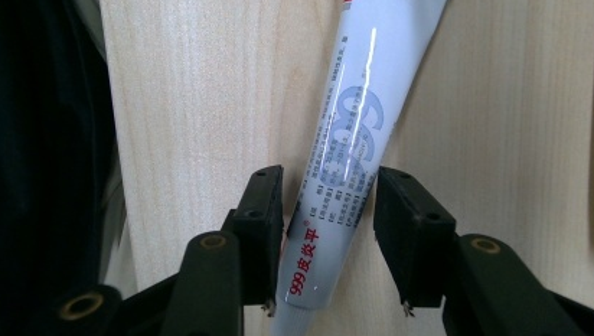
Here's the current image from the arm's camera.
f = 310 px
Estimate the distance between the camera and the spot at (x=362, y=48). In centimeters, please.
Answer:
10
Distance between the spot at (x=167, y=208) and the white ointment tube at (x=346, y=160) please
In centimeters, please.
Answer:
7
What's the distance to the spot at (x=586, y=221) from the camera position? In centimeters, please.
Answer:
12
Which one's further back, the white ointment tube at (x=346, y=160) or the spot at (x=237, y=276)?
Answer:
white ointment tube at (x=346, y=160)
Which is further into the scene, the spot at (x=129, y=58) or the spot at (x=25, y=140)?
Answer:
spot at (x=25, y=140)
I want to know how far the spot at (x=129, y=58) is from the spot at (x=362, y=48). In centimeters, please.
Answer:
8
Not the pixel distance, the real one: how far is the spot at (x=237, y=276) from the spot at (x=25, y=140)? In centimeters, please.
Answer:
17
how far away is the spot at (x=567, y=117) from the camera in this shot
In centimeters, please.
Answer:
11
